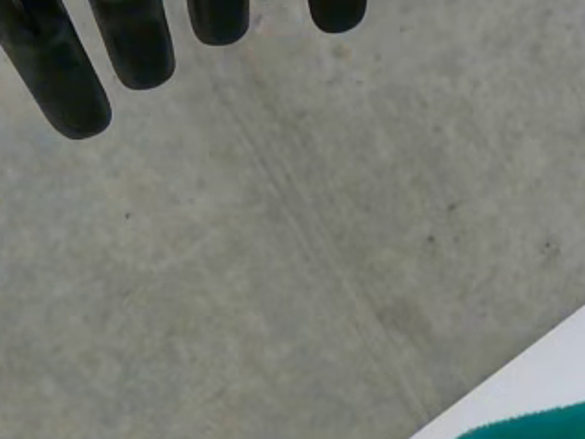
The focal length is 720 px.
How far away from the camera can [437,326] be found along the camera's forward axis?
0.702 metres

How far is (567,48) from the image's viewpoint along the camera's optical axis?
2.512 ft

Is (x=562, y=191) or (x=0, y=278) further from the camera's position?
(x=562, y=191)

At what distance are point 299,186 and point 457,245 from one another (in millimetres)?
172

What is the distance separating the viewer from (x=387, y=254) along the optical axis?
27.36 inches

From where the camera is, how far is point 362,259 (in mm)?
688

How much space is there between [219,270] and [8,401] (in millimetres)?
204

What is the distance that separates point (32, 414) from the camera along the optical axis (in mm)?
605

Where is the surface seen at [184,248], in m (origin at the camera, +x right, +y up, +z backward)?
(-0.094, -0.027, -0.648)

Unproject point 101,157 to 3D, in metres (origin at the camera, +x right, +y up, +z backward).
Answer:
(-0.161, 0.051, -0.637)

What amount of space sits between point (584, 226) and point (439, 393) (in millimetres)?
243

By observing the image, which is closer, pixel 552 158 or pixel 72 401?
pixel 72 401

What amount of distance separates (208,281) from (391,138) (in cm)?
22.5

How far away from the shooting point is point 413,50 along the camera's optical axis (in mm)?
720

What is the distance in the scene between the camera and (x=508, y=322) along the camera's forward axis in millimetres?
722

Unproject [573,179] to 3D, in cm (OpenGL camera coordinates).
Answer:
(30.1, 4.3, -75.5)

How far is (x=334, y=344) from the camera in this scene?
67.4cm

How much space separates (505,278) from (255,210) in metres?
0.267

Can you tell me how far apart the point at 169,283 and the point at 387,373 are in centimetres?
22.4

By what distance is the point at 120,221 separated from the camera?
636 millimetres
